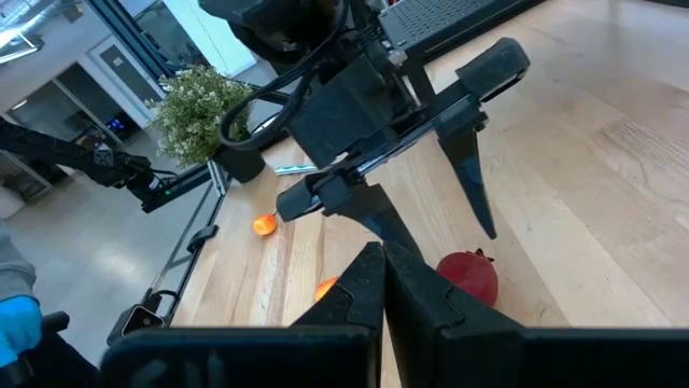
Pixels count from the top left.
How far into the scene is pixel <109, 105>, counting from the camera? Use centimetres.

467.5 centimetres

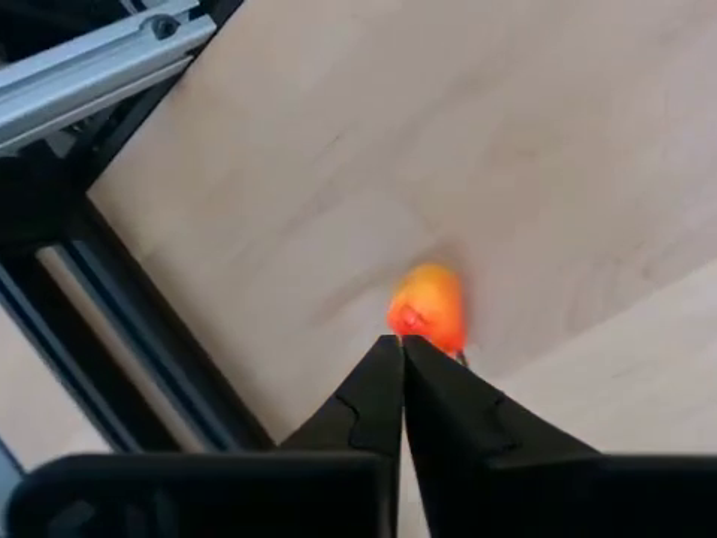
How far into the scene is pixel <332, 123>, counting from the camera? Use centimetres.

19.7 centimetres

